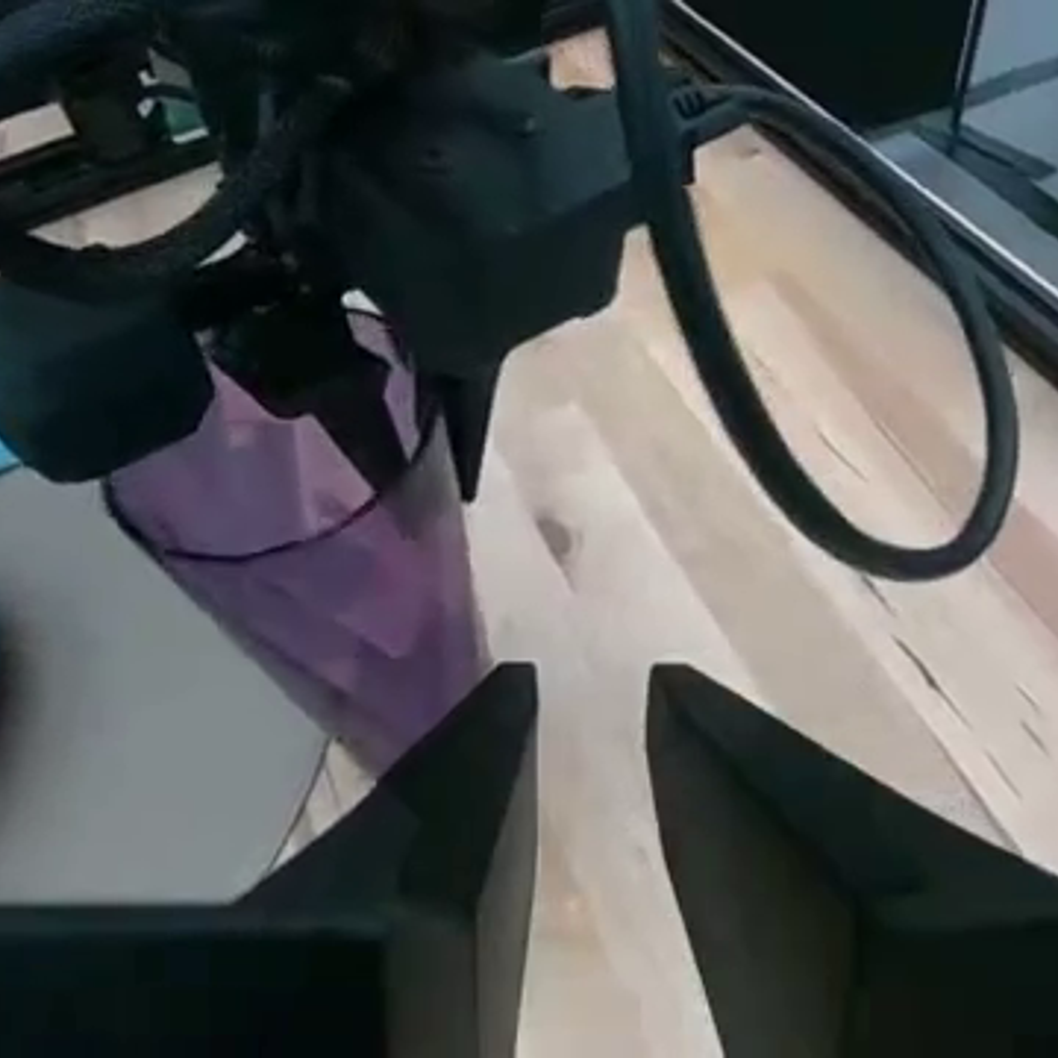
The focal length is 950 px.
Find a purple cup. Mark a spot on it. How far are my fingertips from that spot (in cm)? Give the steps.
Where the fingertips would meet: at (592, 696), depth ~ 10.9 cm
Purple cup: at (312, 556), depth ~ 22.0 cm
Ahead = object depth - fingertip depth = 22.0 - 10.9 = 11.1 cm
Right of the fingertips ~ -5.4 cm
Down from the fingertips ~ -1.3 cm
Distance = sqrt(ahead**2 + right**2 + down**2) = sqrt(11.1**2 + (-5.4)**2 + (-1.3)**2) = 12.4 cm
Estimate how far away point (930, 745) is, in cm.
32.1
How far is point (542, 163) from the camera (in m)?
0.185
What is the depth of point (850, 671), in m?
0.342
